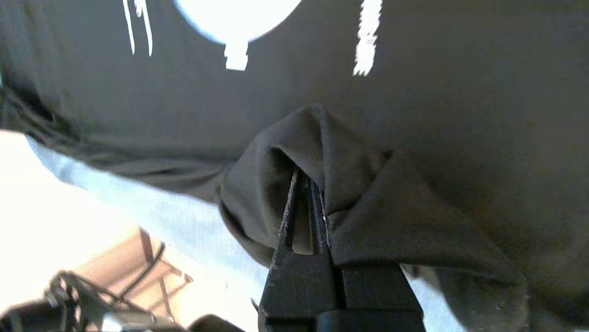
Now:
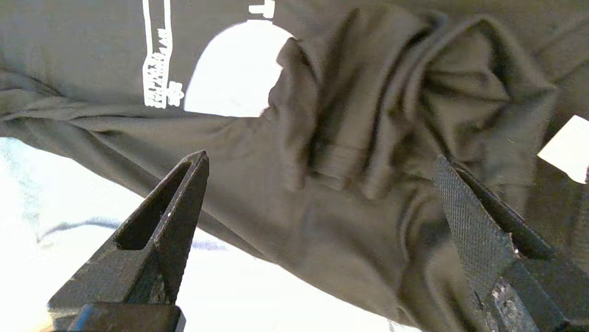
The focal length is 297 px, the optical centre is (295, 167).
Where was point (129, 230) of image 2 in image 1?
on the gripper
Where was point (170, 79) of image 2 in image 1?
out of view
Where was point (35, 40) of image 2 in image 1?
out of view
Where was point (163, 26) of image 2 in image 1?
out of view
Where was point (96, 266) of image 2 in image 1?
on the gripper
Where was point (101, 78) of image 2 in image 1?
out of view
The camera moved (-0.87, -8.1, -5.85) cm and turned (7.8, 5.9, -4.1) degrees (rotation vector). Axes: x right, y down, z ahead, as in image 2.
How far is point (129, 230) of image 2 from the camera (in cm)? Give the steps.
Same point in image 1: it moves with the camera, so can't triangulate
Depth: about 7.8 cm
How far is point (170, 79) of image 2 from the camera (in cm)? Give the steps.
Same point in image 1: out of view, so can't triangulate
Depth: about 26.8 cm
